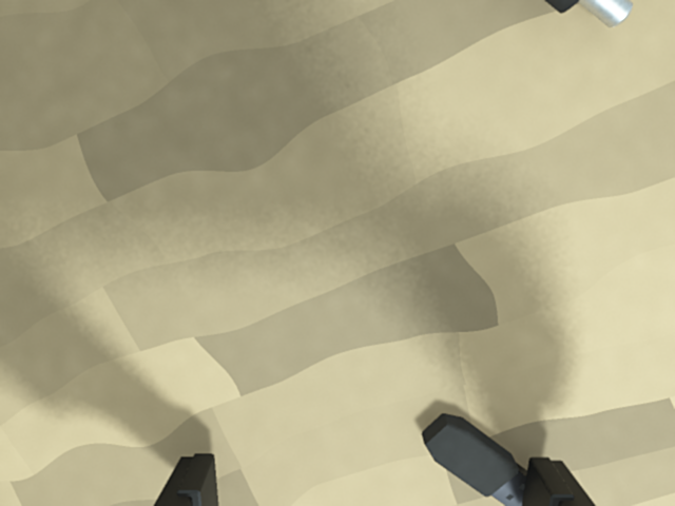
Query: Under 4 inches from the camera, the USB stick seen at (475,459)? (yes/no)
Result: no
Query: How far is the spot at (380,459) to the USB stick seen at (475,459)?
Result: approximately 1 inch
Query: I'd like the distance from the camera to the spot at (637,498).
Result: approximately 5 inches
